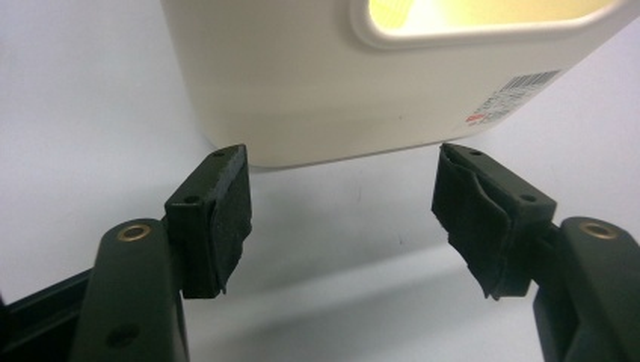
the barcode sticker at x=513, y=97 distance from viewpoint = 141 millimetres.
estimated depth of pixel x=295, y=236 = 146 millimetres.
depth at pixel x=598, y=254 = 62 millimetres.
